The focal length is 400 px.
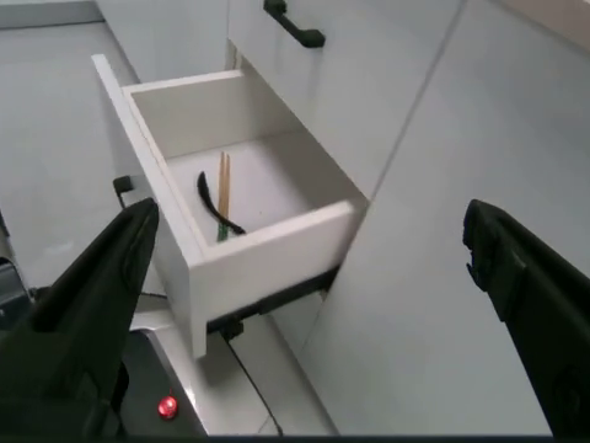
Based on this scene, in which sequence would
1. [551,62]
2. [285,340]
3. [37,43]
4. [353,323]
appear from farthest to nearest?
[37,43]
[285,340]
[353,323]
[551,62]

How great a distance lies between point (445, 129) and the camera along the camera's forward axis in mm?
323

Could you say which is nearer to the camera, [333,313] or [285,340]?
[333,313]

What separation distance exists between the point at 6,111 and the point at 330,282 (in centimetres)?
114.0

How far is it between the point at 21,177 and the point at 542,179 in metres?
1.158

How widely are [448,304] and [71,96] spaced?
4.010ft

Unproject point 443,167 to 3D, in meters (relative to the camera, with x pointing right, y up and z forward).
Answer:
(0.124, 0.045, 0.339)

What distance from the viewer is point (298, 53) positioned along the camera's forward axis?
0.476 m

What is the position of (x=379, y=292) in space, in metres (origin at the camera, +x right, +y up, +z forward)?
(0.100, -0.084, 0.479)

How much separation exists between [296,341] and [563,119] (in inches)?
24.12

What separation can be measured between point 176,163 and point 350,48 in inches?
15.13

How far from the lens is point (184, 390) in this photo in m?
0.568

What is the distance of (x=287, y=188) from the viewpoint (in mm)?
637

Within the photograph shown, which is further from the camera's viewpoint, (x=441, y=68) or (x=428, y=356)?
(x=428, y=356)

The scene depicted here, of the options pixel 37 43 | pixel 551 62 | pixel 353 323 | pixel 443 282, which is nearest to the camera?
pixel 551 62

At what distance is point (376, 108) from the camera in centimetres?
38.5

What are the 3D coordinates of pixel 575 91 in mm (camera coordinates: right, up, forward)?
(163, 75, 234)

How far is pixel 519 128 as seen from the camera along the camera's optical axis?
0.893ft

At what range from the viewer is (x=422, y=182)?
364 millimetres

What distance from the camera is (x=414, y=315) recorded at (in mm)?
435

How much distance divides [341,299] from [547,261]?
1.576 feet

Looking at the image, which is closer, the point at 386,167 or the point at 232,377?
the point at 386,167

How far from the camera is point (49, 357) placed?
7.1 centimetres
